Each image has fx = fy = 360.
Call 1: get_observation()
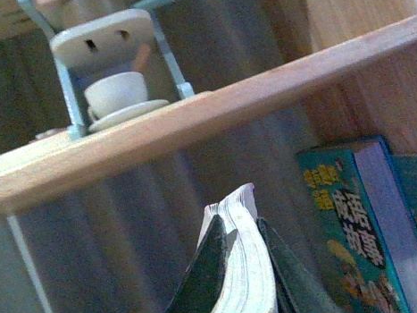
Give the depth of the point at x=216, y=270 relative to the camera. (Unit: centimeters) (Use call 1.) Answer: 7.5 centimetres
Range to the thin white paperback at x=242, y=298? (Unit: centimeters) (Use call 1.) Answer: 6.6 centimetres
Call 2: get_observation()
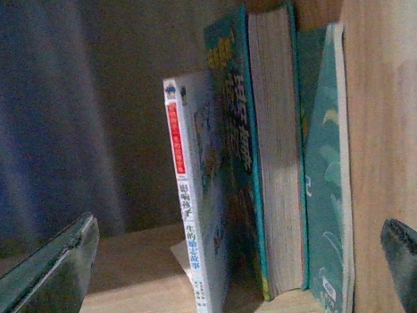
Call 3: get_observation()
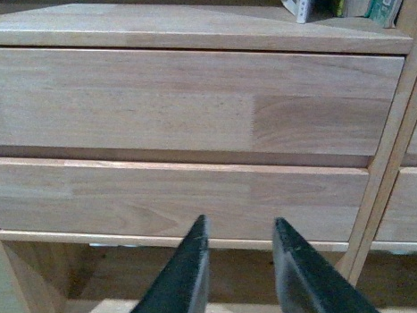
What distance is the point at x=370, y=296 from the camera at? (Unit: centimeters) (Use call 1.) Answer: 44.1 centimetres
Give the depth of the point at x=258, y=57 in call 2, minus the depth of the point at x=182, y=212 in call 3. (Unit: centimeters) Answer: -25.4 centimetres
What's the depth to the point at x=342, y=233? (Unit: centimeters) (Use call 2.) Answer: 24.9 centimetres
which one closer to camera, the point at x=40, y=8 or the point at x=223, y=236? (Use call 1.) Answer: The point at x=223, y=236
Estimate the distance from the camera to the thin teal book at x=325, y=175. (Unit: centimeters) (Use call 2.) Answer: 25.8 centimetres
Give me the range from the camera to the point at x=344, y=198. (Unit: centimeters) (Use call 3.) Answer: 49.7 centimetres
